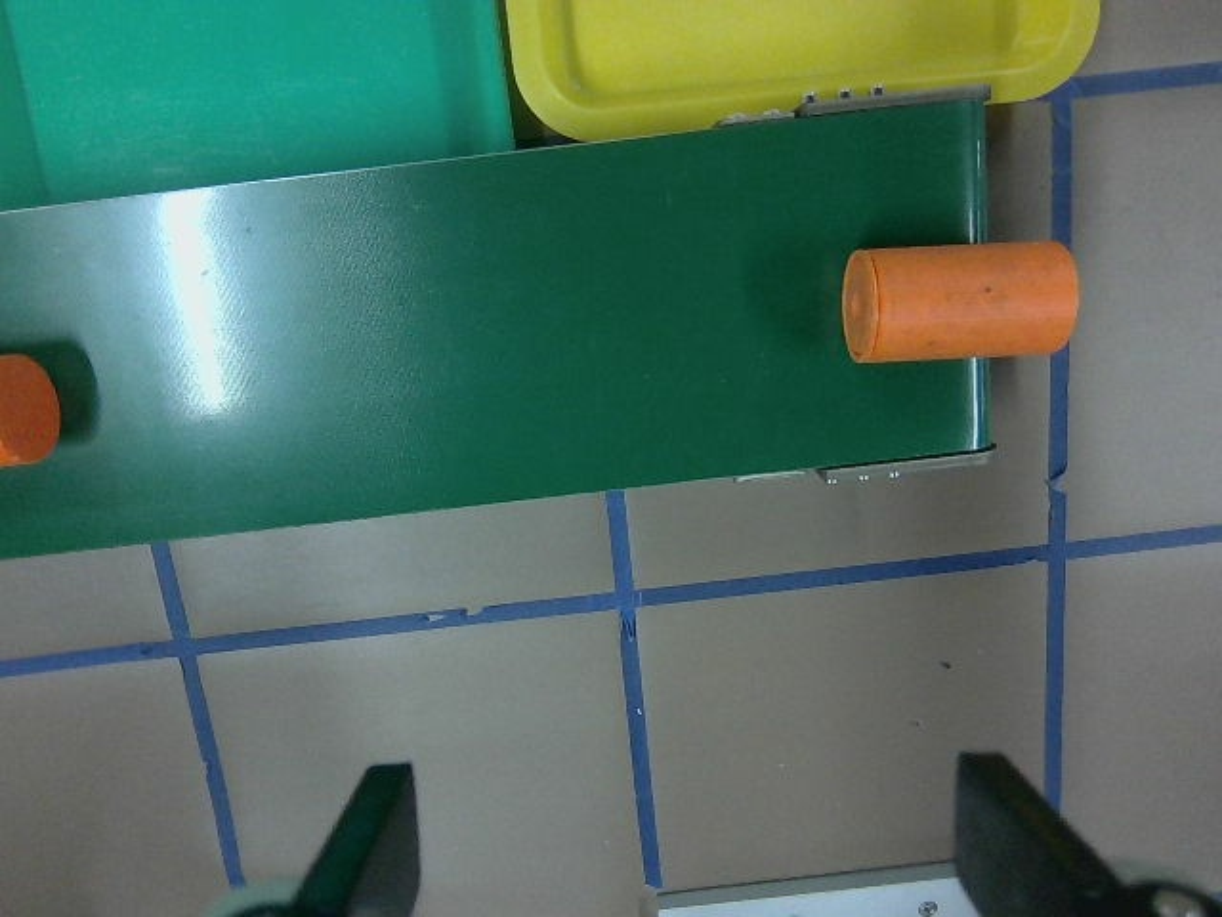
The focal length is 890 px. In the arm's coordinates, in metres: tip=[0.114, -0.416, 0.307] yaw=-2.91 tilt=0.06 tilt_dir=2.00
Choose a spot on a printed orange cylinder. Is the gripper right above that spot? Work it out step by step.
Printed orange cylinder: at (999, 297)
Where the gripper would land: (635, 495)
Error right in the picture: about 0.143 m
Error up in the picture: about 0.084 m
Picture right, in the arm's axes = (cos(yaw), sin(yaw)) = (cos(-2.91), sin(-2.91)) = (-0.973, -0.230)
Picture up, in the arm's axes = (-sin(yaw), cos(yaw)) = (0.230, -0.973)
Move = error right * picture right + error up * picture up = 0.143 * (-0.973, -0.230) + 0.084 * (0.230, -0.973) = (-0.120, -0.115) m
Goal = tip + move = (0.114, -0.416) + (-0.120, -0.115) = (-0.006, -0.531) m
Length of the move = sqrt((-0.120)^2 + (-0.115)^2) = 0.166 m
Lined up (within 0.02 m)? 0.166 >= 0.02, so no
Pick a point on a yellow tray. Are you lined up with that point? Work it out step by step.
Yellow tray: at (604, 67)
Where the gripper would land: (635, 495)
Error right in the picture: about -0.010 m
Error up in the picture: about 0.196 m
Picture right, in the arm's axes = (cos(yaw), sin(yaw)) = (cos(-2.91), sin(-2.91)) = (-0.973, -0.230)
Picture up, in the arm's axes = (-sin(yaw), cos(yaw)) = (0.230, -0.973)
Move = error right * picture right + error up * picture up = -0.010 * (-0.973, -0.230) + 0.196 * (0.230, -0.973) = (0.055, -0.188) m
Goal = tip + move = (0.114, -0.416) + (0.055, -0.188) = (0.169, -0.604) m
Length of the move = sqrt(0.055^2 + (-0.188)^2) = 0.196 m
Lined up (within 0.02 m)? 0.196 >= 0.02, so no
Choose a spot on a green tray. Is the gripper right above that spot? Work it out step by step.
Green tray: at (128, 96)
Where the gripper would land: (635, 495)
Error right in the picture: about -0.238 m
Error up in the picture: about 0.187 m
Picture right, in the arm's axes = (cos(yaw), sin(yaw)) = (cos(-2.91), sin(-2.91)) = (-0.973, -0.230)
Picture up, in the arm's axes = (-sin(yaw), cos(yaw)) = (0.230, -0.973)
Move = error right * picture right + error up * picture up = -0.238 * (-0.973, -0.230) + 0.187 * (0.230, -0.973) = (0.275, -0.127) m
Goal = tip + move = (0.114, -0.416) + (0.275, -0.127) = (0.389, -0.543) m
Length of the move = sqrt(0.275^2 + (-0.127)^2) = 0.303 m
Lined up (within 0.02 m)? 0.303 >= 0.02, so no
